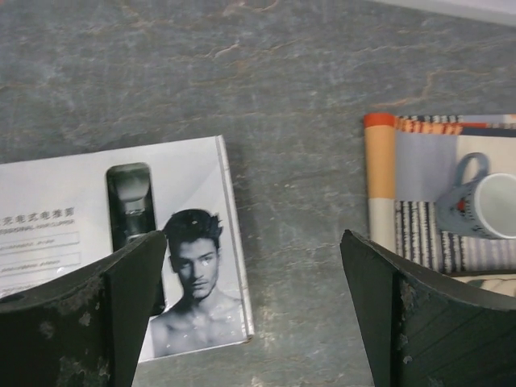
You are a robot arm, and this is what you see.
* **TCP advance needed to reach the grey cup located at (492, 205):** 0.13 meters
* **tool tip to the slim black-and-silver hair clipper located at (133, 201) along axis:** 0.12 meters
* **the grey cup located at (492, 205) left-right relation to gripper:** right
